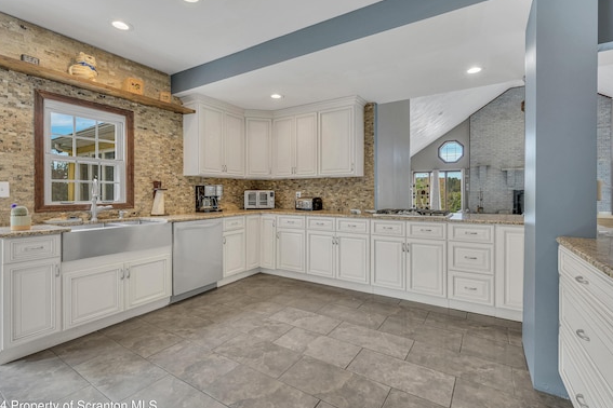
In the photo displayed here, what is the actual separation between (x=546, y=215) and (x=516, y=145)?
975 cm

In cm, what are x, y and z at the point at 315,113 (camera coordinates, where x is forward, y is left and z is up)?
(408, -12, 126)

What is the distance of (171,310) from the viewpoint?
2979 mm

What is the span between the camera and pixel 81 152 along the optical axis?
306 cm

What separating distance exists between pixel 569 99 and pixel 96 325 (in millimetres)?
3705

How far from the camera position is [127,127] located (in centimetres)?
330

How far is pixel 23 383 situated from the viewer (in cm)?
185

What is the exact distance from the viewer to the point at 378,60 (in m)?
2.72

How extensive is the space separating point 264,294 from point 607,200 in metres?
10.2

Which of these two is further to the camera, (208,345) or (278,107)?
(278,107)

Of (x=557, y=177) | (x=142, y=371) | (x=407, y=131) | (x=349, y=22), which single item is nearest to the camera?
(x=557, y=177)

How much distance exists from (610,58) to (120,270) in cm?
427

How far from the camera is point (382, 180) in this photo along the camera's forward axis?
4.17 metres

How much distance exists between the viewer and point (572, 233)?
1.63 metres

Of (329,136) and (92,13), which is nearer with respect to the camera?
(92,13)

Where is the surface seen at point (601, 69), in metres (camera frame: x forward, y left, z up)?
(5.52, -5.71, 2.60)

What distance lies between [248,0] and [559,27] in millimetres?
2035

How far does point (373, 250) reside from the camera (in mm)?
3329

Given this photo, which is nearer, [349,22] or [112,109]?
[349,22]

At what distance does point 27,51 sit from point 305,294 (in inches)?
136

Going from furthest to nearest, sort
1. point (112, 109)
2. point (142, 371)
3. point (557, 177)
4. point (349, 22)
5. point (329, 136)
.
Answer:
1. point (329, 136)
2. point (112, 109)
3. point (349, 22)
4. point (142, 371)
5. point (557, 177)

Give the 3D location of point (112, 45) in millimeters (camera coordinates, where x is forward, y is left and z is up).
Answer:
(2977, 1934, 1589)

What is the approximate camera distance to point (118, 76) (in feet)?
10.5
